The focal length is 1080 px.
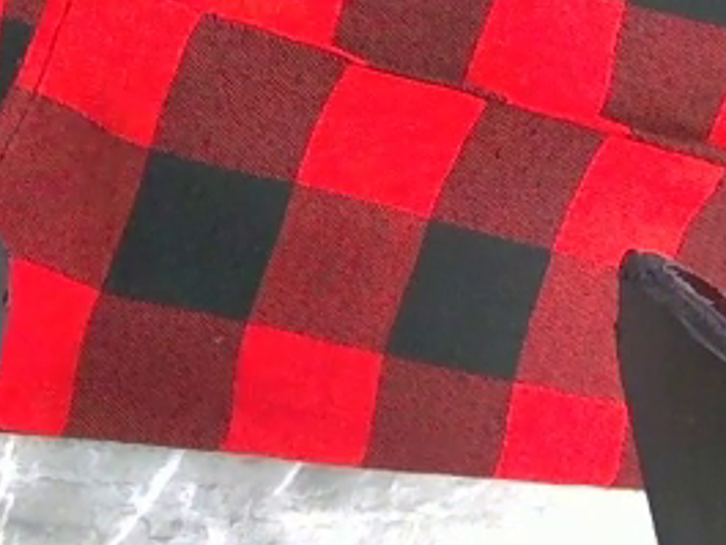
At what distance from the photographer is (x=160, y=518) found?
29.2cm

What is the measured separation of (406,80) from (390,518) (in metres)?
0.126

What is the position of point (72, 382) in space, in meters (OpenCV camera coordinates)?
(-0.072, 0.027, 0.268)

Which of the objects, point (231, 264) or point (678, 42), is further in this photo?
point (678, 42)

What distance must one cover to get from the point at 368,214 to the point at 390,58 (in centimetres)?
4.1

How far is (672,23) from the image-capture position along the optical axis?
0.299 metres

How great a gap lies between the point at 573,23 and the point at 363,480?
0.459 feet

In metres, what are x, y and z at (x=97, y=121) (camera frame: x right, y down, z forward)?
(-0.063, -0.036, 0.253)

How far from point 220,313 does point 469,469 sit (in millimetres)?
86

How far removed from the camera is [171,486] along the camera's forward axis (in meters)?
0.291

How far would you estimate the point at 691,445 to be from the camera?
0.120m

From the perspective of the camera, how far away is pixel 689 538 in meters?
0.122

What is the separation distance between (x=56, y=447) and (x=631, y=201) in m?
0.169

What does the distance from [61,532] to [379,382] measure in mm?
91

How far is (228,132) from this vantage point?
10.38 inches

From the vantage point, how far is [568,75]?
0.293 metres

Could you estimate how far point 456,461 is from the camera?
0.307m

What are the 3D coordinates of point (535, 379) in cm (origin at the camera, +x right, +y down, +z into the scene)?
(4.9, 3.0, 31.1)

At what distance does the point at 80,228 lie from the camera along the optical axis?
259 millimetres
